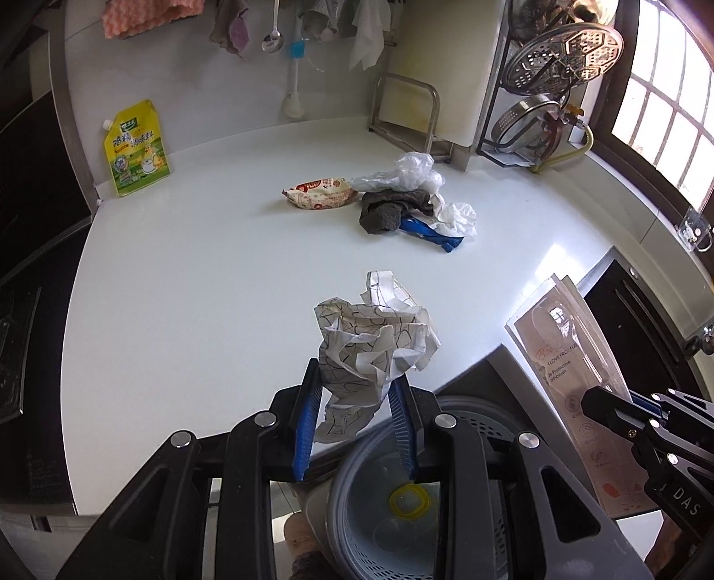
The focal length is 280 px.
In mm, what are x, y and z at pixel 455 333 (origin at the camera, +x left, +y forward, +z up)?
(-100, 271, -44)

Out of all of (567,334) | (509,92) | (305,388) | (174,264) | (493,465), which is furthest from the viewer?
(509,92)

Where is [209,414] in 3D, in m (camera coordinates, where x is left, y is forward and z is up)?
(0.123, 0.195, -0.103)

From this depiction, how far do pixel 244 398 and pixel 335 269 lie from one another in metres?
0.168

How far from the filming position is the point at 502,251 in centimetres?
36.8

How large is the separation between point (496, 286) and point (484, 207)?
19.1cm

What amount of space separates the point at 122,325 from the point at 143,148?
38.1cm

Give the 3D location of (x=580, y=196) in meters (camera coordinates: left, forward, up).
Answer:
(-0.596, 0.543, 0.255)

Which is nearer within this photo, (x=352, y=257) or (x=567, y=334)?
(x=567, y=334)

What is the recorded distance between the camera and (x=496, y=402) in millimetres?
304

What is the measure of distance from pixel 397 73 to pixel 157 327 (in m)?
0.646

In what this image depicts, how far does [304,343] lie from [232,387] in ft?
0.253

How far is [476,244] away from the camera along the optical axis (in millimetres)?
370

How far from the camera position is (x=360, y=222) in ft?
1.182

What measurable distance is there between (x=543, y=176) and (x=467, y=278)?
0.583m

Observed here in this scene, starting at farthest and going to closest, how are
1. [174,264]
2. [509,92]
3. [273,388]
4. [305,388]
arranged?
[509,92] > [174,264] > [273,388] > [305,388]

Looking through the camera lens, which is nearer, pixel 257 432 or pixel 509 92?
pixel 257 432

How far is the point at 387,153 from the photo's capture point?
0.539m

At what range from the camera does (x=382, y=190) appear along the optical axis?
359 mm

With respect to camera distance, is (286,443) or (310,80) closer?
(286,443)

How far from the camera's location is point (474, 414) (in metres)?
0.296

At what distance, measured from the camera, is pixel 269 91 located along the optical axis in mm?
459

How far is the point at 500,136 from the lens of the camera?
1.449ft
